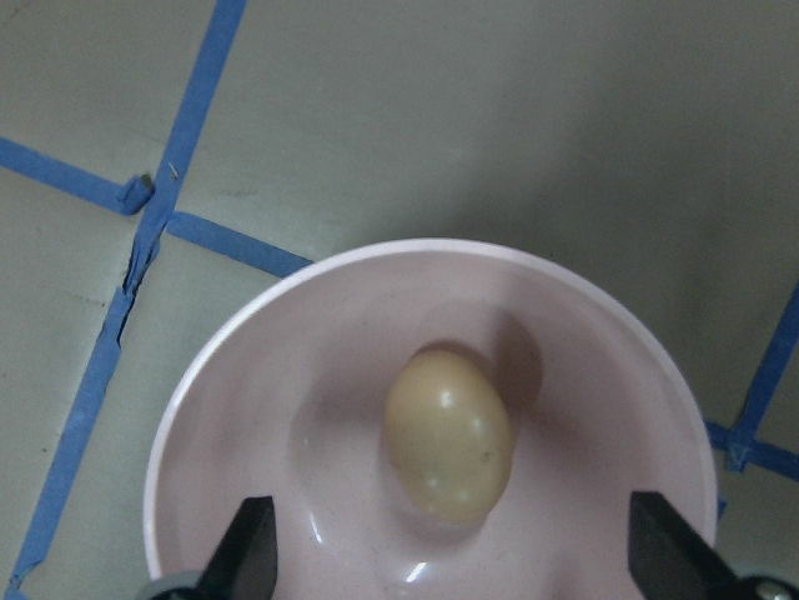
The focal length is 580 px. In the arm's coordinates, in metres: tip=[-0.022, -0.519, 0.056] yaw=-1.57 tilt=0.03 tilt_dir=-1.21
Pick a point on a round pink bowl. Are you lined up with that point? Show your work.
Round pink bowl: pixel (272, 413)
Where the gripper would land: (440, 479)
Error right in the image ≈ -0.056 m
Error up in the image ≈ 0.016 m
Image right, in the arm's axes = (cos(yaw), sin(yaw)) = (cos(-1.57), sin(-1.57)) = (0.001, -1.000)
Image up, in the arm's axes = (-sin(yaw), cos(yaw)) = (1.000, 0.001)
Move = error right * image right + error up * image up = -0.056 * (0.001, -1.000) + 0.016 * (1.000, 0.001) = (0.016, 0.056) m
New position = tip + move = (-0.022, -0.519) + (0.016, 0.056) = (-0.006, -0.463) m
Distance to move = sqrt(0.016^2 + 0.056^2) = 0.058 m
Lined up (within 0.02 m)? 0.058 >= 0.02, so no
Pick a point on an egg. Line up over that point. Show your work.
Egg: pixel (447, 431)
Where the gripper would land: (440, 479)
Error right in the image ≈ 0.002 m
Error up in the image ≈ 0.015 m
Image right, in the arm's axes = (cos(yaw), sin(yaw)) = (cos(-1.57), sin(-1.57)) = (0.001, -1.000)
Image up, in the arm's axes = (-sin(yaw), cos(yaw)) = (1.000, 0.001)
Move = error right * image right + error up * image up = 0.002 * (0.001, -1.000) + 0.015 * (1.000, 0.001) = (0.015, -0.002) m
New position = tip + move = (-0.022, -0.519) + (0.015, -0.002) = (-0.007, -0.521) m
Distance to move = sqrt(0.015^2 + (-0.002)^2) = 0.015 m
Lined up already (within 0.02 m)? 0.015 < 0.02, so yes
